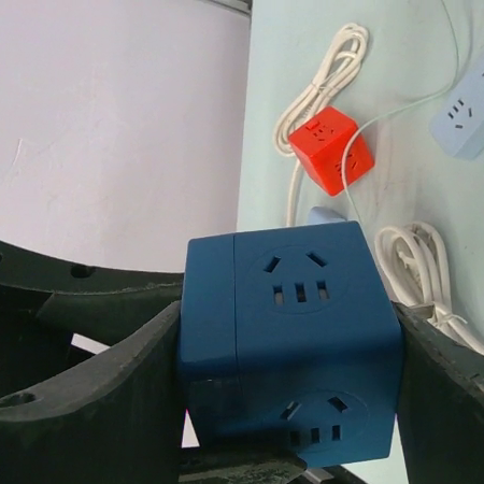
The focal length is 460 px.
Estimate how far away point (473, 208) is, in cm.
38.6
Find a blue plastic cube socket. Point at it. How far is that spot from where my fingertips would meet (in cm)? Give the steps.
Where the fingertips would meet: at (291, 313), depth ≈ 14.9 cm
Blue plastic cube socket: at (290, 339), depth ≈ 11.9 cm
Forward = object depth - fingertip depth = 11.9 - 14.9 = -3.0 cm
Right of the fingertips ≈ 0.0 cm
Down from the fingertips ≈ 0.3 cm
Distance = sqrt(forward^2 + right^2 + down^2) = sqrt((-3.0)^2 + 0.0^2 + 0.3^2) = 3.0 cm
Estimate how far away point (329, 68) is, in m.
0.531
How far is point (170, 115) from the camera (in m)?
0.808
